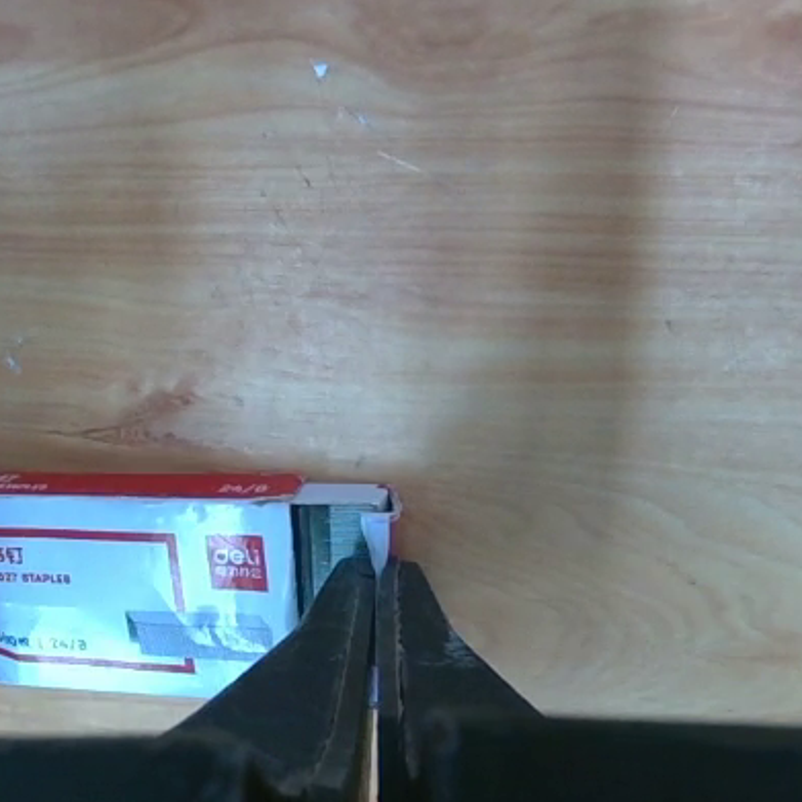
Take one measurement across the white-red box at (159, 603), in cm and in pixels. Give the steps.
Actual size: about 4.0 cm
Endpoints: (158, 693), (162, 474)
Size in pixels = sqrt((162 - 158)^2 + (693 - 474)^2) = 219 px
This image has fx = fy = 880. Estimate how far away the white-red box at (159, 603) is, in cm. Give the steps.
Depth = focal length * actual size / size in pixels = 880 * 4.0 / 219 = 16.1 cm
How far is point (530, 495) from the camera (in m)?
0.141
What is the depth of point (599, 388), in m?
0.132
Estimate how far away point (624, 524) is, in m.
0.139
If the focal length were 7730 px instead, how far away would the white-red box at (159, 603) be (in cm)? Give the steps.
Depth = focal length * actual size / size in pixels = 7730 * 4.0 / 219 = 141.2 cm
